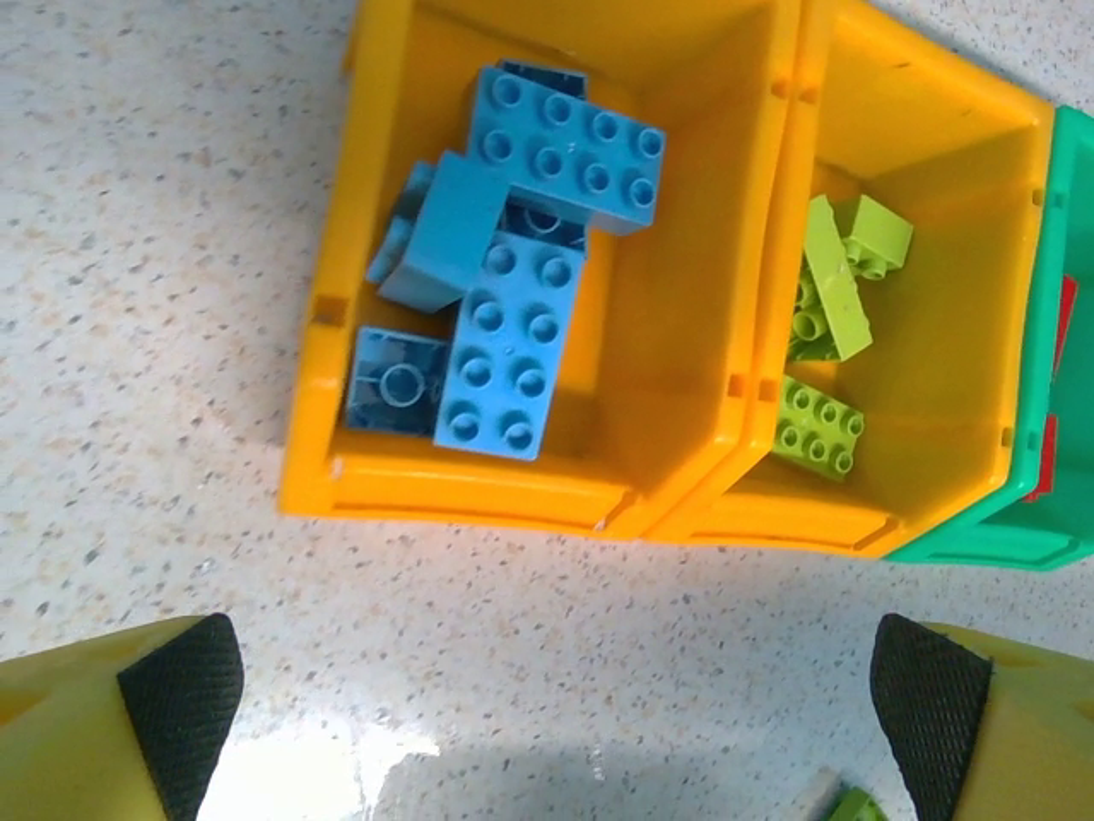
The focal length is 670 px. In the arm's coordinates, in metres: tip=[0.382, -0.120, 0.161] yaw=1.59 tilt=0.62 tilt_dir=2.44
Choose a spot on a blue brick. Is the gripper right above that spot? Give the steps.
Blue brick: pixel (518, 307)
Where the gripper would land: (394, 517)
Error right in the image: about 0.031 m
Error up in the image: about 0.061 m
Image right, in the arm's axes = (cos(yaw), sin(yaw)) = (cos(1.59), sin(1.59)) = (-0.019, 1.000)
Image up, in the arm's axes = (-sin(yaw), cos(yaw)) = (-1.000, -0.019)
Move = error right * image right + error up * image up = 0.031 * (-0.019, 1.000) + 0.061 * (-1.000, -0.019) = (-0.062, 0.030) m
Target = tip + move = (0.382, -0.120) + (-0.062, 0.030) = (0.320, -0.090) m
Distance to move = sqrt((-0.062)^2 + 0.030^2) = 0.069 m
Lined up (within 0.02 m)? 0.069 >= 0.02, so no
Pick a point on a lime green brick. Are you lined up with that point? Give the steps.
Lime green brick: pixel (817, 431)
Where the gripper would land: (394, 517)
Error right in the image: about 0.176 m
Error up in the image: about 0.021 m
Image right, in the arm's axes = (cos(yaw), sin(yaw)) = (cos(1.59), sin(1.59)) = (-0.019, 1.000)
Image up, in the arm's axes = (-sin(yaw), cos(yaw)) = (-1.000, -0.019)
Move = error right * image right + error up * image up = 0.176 * (-0.019, 1.000) + 0.021 * (-1.000, -0.019) = (-0.024, 0.176) m
Target = tip + move = (0.382, -0.120) + (-0.024, 0.176) = (0.358, 0.056) m
Distance to move = sqrt((-0.024)^2 + 0.176^2) = 0.178 m
Lined up (within 0.02 m)? 0.178 >= 0.02, so no
